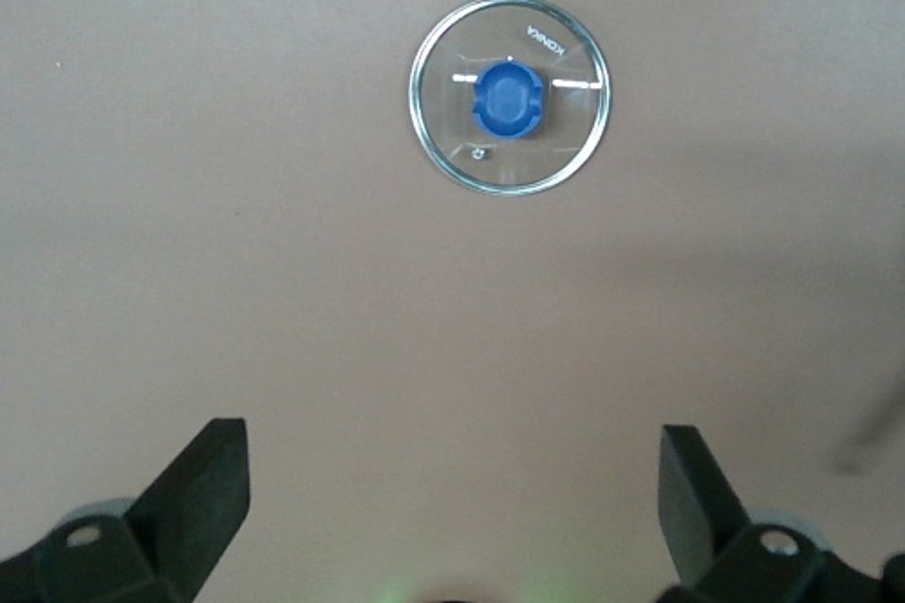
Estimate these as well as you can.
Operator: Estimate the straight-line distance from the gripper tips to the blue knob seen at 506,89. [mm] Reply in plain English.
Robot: The blue knob seen at 506,89 is located 412 millimetres from the end effector's fingertips.
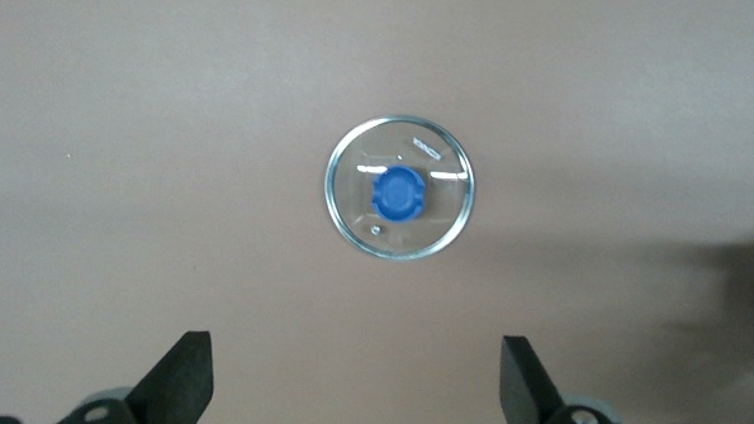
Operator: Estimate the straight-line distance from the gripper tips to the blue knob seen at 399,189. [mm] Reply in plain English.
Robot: The blue knob seen at 399,189 is located 359 millimetres from the end effector's fingertips.
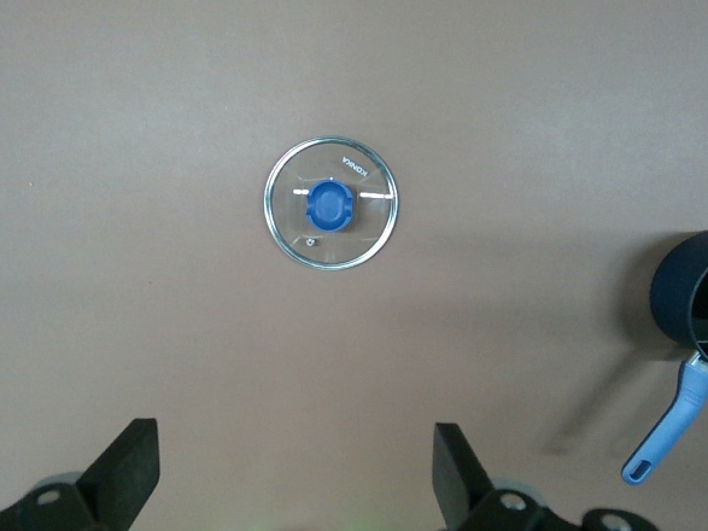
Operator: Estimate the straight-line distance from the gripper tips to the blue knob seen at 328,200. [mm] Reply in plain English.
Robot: The blue knob seen at 328,200 is located 414 millimetres from the end effector's fingertips.
